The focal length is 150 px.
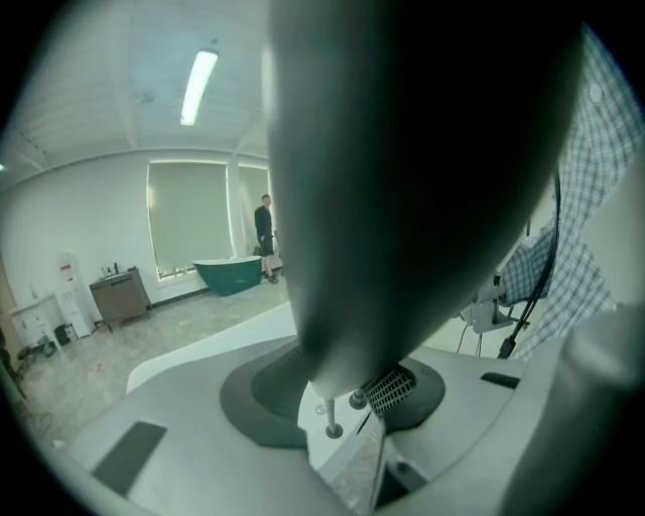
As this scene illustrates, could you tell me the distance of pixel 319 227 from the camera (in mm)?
68

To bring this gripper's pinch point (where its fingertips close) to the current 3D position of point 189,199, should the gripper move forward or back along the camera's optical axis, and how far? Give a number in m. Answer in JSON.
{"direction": "forward", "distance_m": 2.161}

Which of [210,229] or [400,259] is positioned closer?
[400,259]

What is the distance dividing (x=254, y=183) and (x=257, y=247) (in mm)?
1538

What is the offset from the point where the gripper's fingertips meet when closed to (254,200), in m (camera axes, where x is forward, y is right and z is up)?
(3.195, -1.731, 1.410)

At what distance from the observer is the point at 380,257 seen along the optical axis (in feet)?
0.213

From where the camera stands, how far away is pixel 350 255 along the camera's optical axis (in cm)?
6.7

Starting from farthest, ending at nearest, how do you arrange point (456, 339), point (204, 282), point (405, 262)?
point (204, 282), point (456, 339), point (405, 262)

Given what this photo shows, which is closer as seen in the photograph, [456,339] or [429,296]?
[429,296]

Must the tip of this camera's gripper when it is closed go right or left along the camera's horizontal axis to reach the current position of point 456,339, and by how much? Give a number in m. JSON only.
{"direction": "right", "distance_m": 1.249}

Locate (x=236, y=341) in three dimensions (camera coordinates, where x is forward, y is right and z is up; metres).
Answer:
(0.675, -0.477, -0.445)

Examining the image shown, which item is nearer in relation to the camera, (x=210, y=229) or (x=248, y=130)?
(x=248, y=130)

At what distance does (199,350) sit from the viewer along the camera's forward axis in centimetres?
52.9

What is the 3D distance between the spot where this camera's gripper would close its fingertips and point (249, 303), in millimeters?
2469

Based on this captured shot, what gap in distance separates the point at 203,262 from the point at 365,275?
2975 mm

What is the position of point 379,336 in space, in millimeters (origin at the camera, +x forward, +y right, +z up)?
(70, 27, -40)

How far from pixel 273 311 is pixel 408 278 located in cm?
96.8

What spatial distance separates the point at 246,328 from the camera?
0.746m

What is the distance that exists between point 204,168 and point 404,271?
3.873 m

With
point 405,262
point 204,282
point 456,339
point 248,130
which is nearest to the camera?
point 405,262

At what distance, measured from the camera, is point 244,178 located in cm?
304.4

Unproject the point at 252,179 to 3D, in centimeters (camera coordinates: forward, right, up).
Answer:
(319.0, -176.9, 183.5)

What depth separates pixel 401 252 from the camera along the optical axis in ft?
0.208

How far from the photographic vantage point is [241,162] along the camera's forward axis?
2.885 meters

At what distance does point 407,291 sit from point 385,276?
0.043 ft

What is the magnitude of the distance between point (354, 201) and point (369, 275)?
3.4 cm

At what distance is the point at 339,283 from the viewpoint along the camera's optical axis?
0.069m
